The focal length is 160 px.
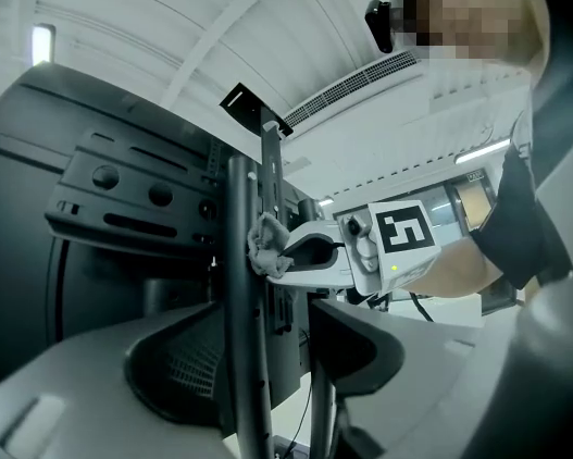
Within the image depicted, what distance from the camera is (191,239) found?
0.19 meters

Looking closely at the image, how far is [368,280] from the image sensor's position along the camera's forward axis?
0.563 feet

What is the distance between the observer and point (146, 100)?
237 millimetres

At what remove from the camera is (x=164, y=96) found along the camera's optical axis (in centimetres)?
95.7

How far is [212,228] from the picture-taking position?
8.48 inches

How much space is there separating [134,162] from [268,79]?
5.317 feet

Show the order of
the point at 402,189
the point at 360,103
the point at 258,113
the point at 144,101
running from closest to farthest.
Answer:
1. the point at 144,101
2. the point at 258,113
3. the point at 360,103
4. the point at 402,189

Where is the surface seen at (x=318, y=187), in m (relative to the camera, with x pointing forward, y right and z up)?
(3.339, 0.661, 0.864)

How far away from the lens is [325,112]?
4.184ft

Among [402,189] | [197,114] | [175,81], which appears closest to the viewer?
[175,81]

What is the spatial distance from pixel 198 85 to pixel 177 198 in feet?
5.46

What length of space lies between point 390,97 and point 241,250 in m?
1.78

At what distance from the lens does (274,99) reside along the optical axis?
136.2cm

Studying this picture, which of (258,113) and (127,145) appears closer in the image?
(127,145)

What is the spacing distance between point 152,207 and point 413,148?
131.72 inches

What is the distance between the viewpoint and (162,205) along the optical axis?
16.7cm

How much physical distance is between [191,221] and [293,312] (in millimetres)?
253

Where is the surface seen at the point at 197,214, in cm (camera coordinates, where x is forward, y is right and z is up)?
(20.2, -12.0, 2.0)

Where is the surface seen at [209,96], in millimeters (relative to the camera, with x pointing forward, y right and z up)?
(1192, -710, 1282)

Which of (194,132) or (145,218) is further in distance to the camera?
(194,132)

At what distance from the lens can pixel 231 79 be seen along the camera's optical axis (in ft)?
3.56

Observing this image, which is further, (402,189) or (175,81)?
(402,189)

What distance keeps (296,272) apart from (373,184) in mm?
3765
